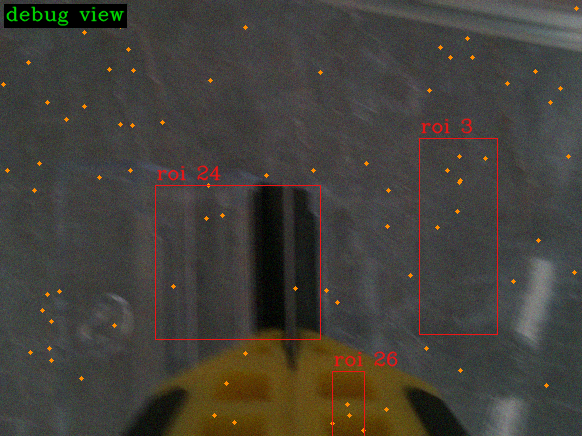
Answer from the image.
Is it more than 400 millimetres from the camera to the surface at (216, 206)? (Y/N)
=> N
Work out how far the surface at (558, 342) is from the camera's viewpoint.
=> 180 millimetres
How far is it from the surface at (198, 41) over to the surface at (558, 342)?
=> 252 millimetres
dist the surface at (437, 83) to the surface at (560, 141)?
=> 70 millimetres
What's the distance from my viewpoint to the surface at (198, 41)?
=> 202 millimetres
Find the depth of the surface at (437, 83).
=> 190 millimetres
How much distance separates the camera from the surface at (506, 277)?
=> 183 millimetres
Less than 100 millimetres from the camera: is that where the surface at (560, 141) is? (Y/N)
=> N
